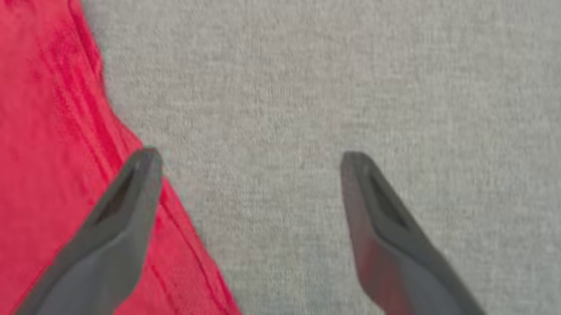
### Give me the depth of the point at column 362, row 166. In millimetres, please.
103 mm

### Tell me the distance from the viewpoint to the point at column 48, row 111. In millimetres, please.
197 mm

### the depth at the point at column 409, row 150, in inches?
8.0 in

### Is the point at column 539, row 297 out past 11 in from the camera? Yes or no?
no

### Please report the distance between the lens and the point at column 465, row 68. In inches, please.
8.4 in

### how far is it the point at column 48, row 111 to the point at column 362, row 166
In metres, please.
0.156 m

